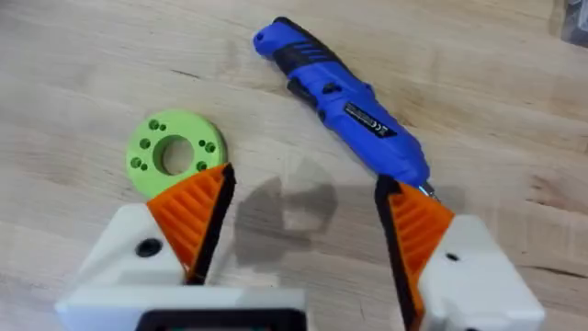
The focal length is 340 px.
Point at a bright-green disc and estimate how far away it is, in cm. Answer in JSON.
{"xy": [175, 124], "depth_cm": 31.1}
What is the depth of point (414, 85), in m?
0.34
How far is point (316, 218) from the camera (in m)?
0.32
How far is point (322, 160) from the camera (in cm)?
32.6
